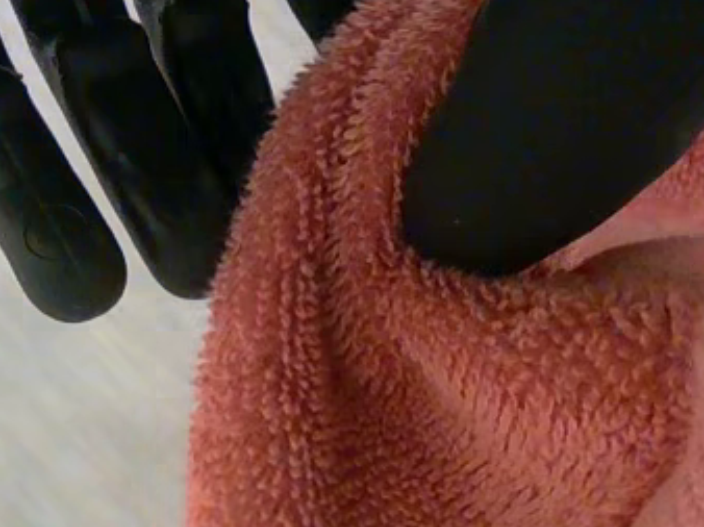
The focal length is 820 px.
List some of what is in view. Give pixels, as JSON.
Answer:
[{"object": "towel", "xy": [457, 488]}]

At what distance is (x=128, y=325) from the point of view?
0.573 meters

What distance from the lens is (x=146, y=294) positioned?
0.580 m

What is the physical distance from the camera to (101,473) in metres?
0.547

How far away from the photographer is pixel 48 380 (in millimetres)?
552

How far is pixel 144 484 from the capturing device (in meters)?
0.553

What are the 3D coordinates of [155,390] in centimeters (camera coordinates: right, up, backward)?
(-14.0, -9.0, -56.8)

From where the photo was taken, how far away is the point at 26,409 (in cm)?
54.4

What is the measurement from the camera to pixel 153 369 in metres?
0.571

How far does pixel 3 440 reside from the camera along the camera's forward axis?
1.760 ft
